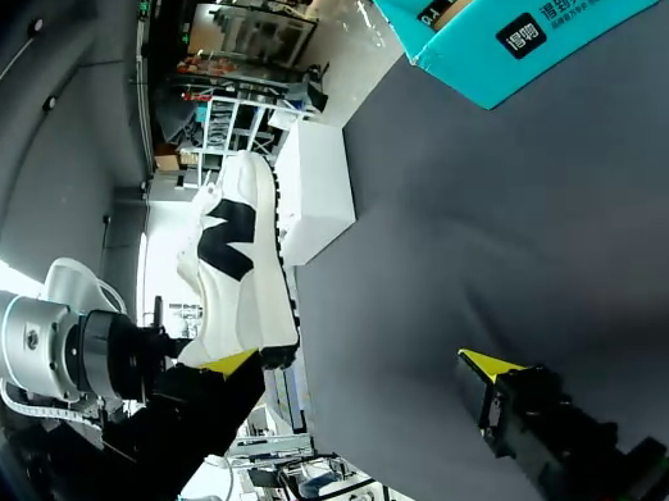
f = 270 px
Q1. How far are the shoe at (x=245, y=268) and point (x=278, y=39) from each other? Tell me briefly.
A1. The vector from the shoe at (x=245, y=268) to point (x=278, y=39) has a length of 5.78 meters.

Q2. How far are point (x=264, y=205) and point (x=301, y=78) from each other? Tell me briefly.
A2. The vector from point (x=264, y=205) to point (x=301, y=78) has a length of 3.67 meters.

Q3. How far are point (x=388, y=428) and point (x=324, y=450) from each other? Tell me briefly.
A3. The vector from point (x=388, y=428) to point (x=324, y=450) has a length of 1.63 meters.

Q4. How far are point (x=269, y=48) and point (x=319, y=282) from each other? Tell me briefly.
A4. The vector from point (x=269, y=48) to point (x=319, y=282) has a length of 5.51 meters.

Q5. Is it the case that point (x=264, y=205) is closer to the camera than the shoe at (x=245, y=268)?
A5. no

